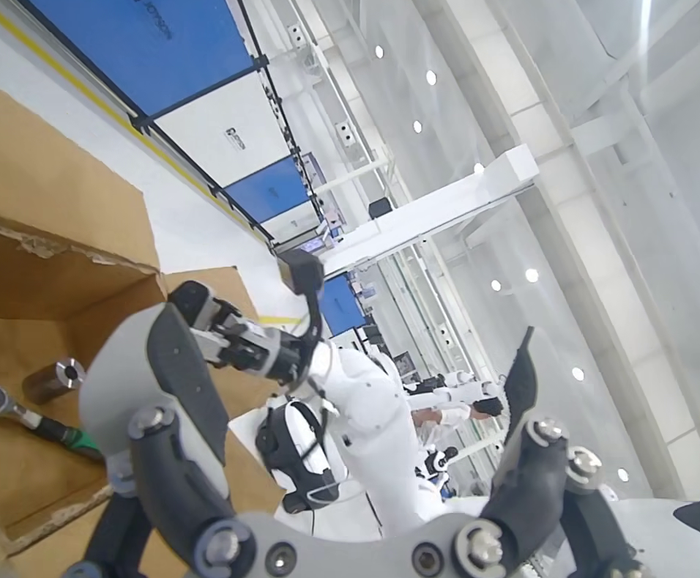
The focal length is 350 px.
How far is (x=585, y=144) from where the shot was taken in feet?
15.100

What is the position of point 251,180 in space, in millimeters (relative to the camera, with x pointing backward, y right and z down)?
(-4173, -1147, -1264)

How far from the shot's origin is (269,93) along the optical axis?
10.235 feet

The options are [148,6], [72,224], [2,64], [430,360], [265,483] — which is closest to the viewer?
[72,224]

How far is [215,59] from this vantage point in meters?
2.578

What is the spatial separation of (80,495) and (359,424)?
329 millimetres

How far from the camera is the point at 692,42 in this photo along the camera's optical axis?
121.38 inches

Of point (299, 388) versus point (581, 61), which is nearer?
point (299, 388)

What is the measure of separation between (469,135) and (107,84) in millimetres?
4960

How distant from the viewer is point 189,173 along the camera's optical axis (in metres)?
3.599

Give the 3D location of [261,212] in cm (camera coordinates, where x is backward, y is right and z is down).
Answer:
(-502.0, -124.8, -107.1)

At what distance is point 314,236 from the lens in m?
6.386

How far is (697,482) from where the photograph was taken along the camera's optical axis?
4452mm

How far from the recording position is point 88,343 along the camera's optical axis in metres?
0.481

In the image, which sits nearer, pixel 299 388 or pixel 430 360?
pixel 299 388

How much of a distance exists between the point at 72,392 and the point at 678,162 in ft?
17.872

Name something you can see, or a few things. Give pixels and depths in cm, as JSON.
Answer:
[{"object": "socket", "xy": [55, 377], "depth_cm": 38.3}, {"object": "ratchet", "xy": [31, 419], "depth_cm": 35.1}]

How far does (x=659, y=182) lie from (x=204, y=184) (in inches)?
208.34
